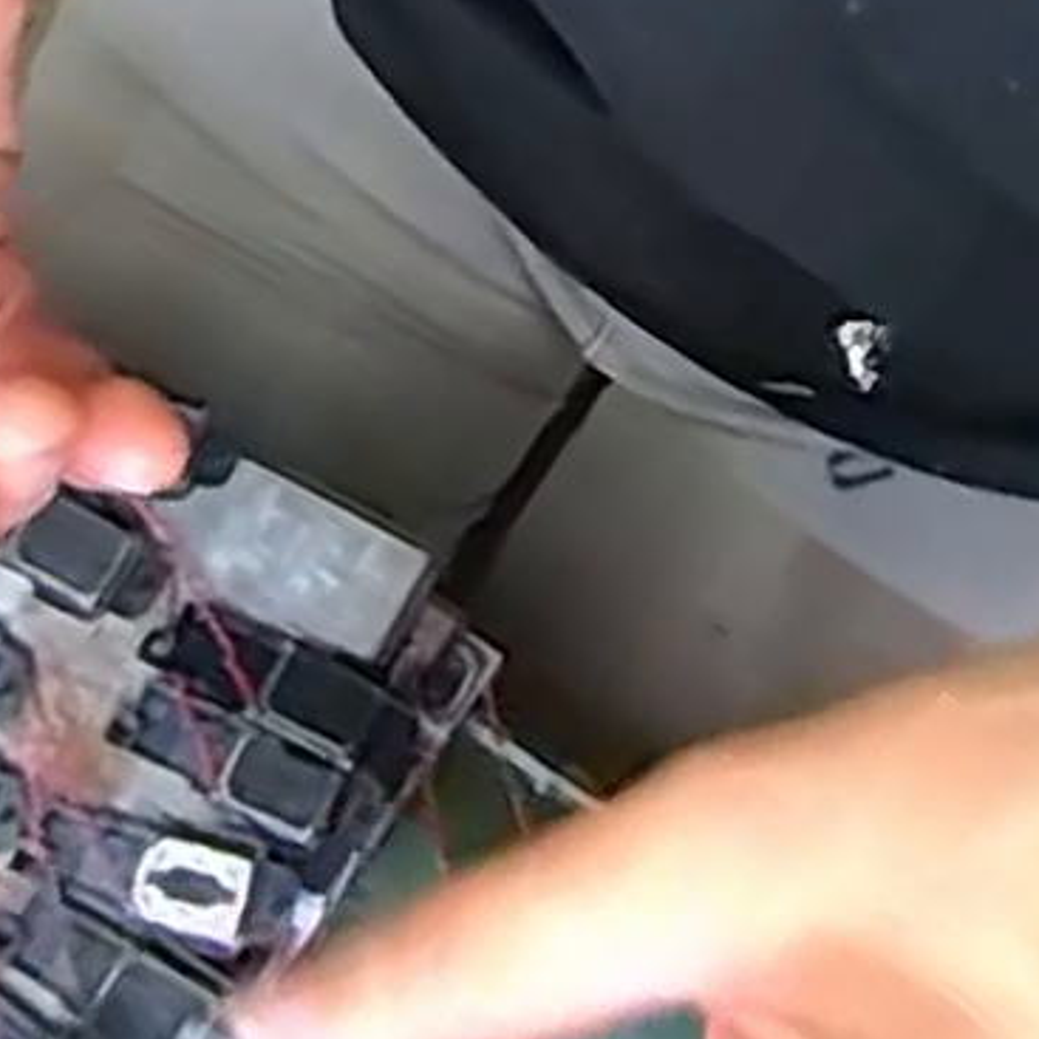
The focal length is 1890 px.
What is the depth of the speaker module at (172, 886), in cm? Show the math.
Edge pixels: (46, 821), (293, 910)
True span ≈ 3.8 cm
Span in pixels = √((293 − 46)² + (910 − 821)²) = 263 px
Depth = focal length × true span ÷ span in pixels = 1890 × 3.8 ÷ 263 = 27.3 cm
